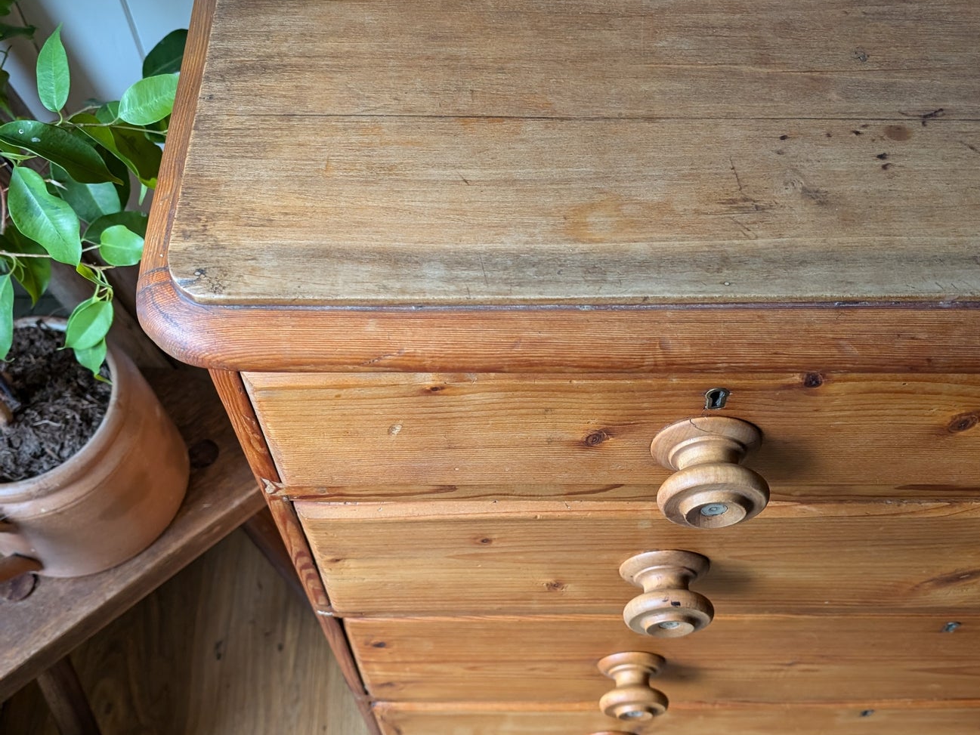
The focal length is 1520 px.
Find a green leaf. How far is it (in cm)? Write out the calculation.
Position in the image: (44, 216)
Endpoints: (11, 171), (78, 263)
Apparent span = sqrt((78 - 11)^2 + (263 - 171)^2) = 114 px
Actual span: about 7.6 cm
Depth = focal length * actual span / apparent span = 1520 * 7.6 / 114 = 101.3 cm
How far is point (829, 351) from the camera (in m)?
0.876
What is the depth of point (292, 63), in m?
0.960
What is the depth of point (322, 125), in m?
0.931
